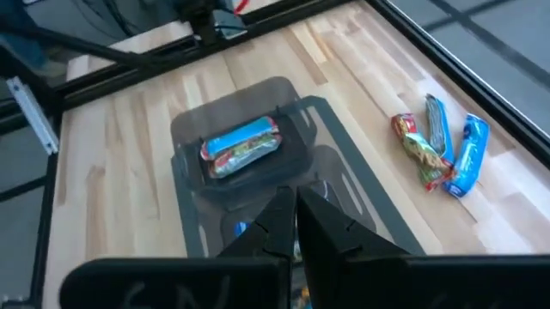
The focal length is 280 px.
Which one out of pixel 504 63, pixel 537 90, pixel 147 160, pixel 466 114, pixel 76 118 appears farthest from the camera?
pixel 504 63

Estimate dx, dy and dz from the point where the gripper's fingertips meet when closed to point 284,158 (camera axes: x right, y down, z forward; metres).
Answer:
(0.006, -0.009, 0.334)

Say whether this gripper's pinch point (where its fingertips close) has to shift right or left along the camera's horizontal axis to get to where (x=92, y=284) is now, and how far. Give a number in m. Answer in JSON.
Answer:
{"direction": "left", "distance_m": 0.033}

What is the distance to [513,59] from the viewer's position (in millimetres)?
1521

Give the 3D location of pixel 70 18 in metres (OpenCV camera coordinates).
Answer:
(-1.083, -0.714, 1.477)

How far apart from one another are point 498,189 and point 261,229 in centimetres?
43.0

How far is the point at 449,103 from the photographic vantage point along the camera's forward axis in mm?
454

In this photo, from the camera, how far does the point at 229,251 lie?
61 mm

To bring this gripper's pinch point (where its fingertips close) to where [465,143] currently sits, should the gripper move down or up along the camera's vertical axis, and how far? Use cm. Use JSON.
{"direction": "up", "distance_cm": 3.1}

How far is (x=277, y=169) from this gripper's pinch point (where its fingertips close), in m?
0.28

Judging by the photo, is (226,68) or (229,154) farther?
(226,68)

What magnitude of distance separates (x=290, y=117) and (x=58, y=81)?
541 mm

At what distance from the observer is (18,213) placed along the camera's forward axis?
49.4cm

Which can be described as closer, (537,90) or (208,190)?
(208,190)

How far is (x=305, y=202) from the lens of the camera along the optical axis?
89mm

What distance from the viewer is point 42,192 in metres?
0.51

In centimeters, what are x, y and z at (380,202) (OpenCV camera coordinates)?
(14.9, 6.9, 39.0)

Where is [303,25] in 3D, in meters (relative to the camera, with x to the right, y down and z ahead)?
(0.067, -0.283, 0.622)

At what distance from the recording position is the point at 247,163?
0.44 m

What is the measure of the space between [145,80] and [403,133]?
53.2cm

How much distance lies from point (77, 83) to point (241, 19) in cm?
39.6

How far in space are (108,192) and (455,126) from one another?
0.57m

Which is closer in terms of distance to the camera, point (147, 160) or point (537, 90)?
point (147, 160)

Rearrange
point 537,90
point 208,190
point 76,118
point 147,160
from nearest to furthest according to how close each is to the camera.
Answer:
point 208,190, point 147,160, point 76,118, point 537,90

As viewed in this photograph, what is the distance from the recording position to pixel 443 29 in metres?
1.73

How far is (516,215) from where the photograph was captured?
352 millimetres

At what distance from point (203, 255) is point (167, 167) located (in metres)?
0.17
